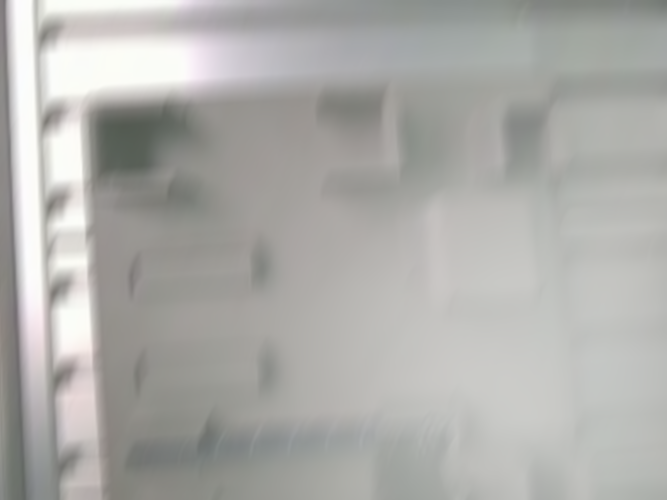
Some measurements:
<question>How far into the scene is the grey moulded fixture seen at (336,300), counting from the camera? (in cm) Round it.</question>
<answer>31 centimetres</answer>
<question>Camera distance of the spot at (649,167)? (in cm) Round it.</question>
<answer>32 centimetres</answer>
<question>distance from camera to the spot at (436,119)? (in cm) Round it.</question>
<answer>31 centimetres</answer>
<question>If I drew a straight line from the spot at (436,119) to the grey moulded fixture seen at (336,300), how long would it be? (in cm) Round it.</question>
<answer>10 centimetres</answer>
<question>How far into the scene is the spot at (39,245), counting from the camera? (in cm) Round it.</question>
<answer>32 centimetres</answer>
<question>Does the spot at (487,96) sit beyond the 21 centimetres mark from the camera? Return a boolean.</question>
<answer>True</answer>
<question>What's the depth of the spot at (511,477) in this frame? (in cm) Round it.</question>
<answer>29 centimetres</answer>
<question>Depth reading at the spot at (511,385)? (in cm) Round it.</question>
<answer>31 centimetres</answer>
